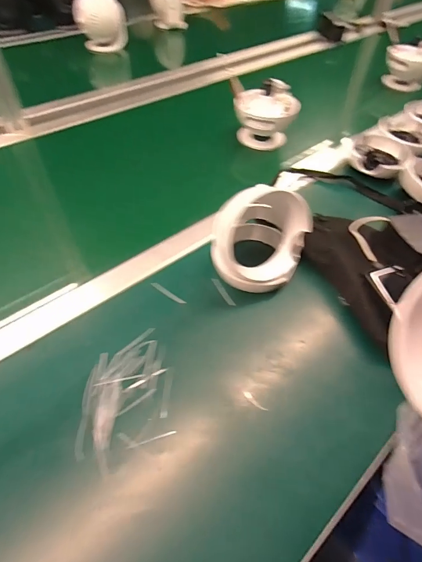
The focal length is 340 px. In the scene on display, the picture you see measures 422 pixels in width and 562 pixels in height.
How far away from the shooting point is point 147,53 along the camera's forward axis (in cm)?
171.0

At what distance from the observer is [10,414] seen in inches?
14.98

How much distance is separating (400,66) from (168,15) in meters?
0.761

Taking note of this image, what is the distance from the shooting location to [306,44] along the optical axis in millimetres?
1148

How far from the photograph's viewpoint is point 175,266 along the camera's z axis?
49.1 centimetres

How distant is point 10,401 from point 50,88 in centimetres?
114.8

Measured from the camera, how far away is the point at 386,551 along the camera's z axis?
610 millimetres

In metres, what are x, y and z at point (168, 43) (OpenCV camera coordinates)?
(-0.150, -0.834, 1.190)

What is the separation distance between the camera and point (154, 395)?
0.369 m

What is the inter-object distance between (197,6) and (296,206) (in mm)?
1478

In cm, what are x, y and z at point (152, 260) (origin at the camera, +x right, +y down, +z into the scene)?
(-8.4, -2.9, 49.3)

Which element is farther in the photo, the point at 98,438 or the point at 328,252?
the point at 328,252

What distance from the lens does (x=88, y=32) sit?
99.1 centimetres

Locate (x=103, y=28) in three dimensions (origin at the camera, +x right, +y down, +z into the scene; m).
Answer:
(-0.313, -0.734, 0.989)

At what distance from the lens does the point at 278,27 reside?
1.719 m

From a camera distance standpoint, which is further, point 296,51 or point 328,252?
point 296,51

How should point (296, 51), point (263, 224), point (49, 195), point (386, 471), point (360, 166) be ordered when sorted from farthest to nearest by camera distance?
point (296, 51) > point (49, 195) > point (360, 166) > point (263, 224) > point (386, 471)

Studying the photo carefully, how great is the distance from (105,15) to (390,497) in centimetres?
125.2

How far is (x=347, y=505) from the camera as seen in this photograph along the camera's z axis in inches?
12.51

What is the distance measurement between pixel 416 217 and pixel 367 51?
129.6cm

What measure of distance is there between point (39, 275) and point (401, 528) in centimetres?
93.8

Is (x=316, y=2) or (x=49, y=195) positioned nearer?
(x=49, y=195)

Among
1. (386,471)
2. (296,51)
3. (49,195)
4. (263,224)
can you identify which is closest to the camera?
(386,471)
